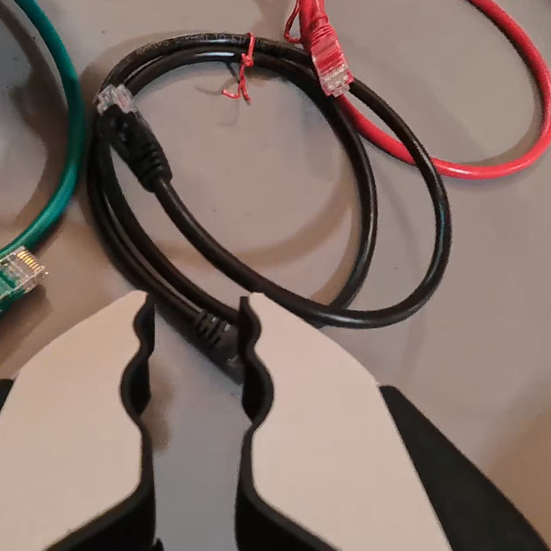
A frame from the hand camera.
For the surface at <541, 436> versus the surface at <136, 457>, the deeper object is the surface at <541, 436>.
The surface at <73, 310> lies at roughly 15.8 cm from the camera.
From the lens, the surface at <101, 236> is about 17.3 cm away.
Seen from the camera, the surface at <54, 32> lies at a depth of 18.4 cm.
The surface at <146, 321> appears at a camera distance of 11.4 cm.
